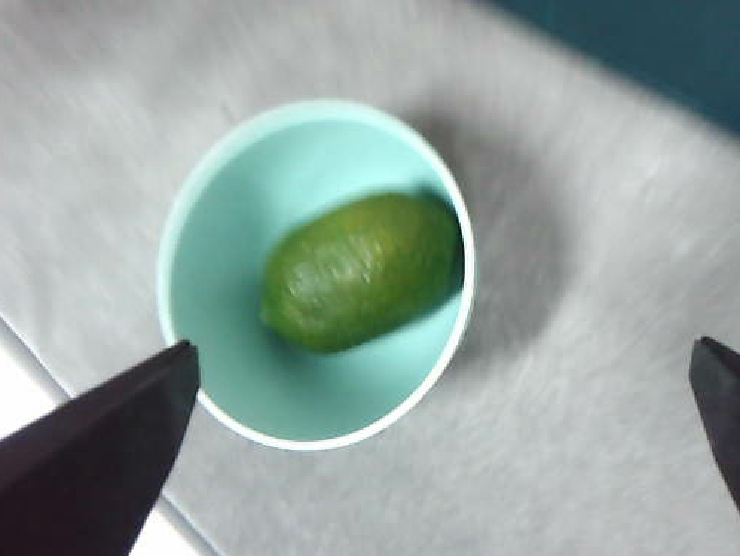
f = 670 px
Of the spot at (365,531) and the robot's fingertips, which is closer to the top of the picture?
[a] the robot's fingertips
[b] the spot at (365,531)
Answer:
[a] the robot's fingertips
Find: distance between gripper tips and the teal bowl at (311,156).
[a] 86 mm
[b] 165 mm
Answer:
[b] 165 mm
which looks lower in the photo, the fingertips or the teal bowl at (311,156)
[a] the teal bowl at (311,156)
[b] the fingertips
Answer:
[b] the fingertips
